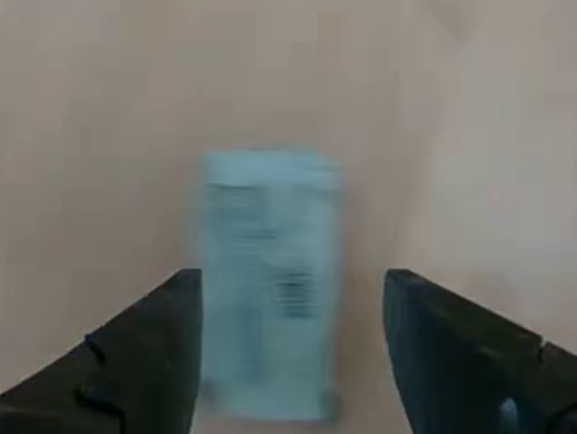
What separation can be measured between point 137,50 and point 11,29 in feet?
0.108

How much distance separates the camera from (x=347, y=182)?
0.416ft

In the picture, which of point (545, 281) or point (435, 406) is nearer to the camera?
point (435, 406)

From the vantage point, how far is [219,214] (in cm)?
11.7

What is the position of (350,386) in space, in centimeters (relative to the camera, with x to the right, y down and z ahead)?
(1.3, 3.6, 12.4)

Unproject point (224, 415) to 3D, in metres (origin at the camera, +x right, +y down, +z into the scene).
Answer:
(-0.014, 0.043, 0.124)

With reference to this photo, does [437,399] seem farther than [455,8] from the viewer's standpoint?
No

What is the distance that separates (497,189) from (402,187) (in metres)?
0.020

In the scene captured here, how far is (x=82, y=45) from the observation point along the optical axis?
13.1 cm

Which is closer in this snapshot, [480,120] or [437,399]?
[437,399]

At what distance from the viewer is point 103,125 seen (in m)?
0.130

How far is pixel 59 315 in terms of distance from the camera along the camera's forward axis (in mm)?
127

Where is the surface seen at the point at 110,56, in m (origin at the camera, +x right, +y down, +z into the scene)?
(-0.042, -0.038, 0.131)

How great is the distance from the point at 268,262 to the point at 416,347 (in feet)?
0.117

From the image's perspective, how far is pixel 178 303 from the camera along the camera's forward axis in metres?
0.087

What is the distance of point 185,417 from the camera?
0.295 feet

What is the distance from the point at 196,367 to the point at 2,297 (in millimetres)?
60

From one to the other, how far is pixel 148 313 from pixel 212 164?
0.044 meters

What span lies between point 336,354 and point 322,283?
0.058 feet

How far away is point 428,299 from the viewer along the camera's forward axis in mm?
92

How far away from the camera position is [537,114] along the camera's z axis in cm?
12.6
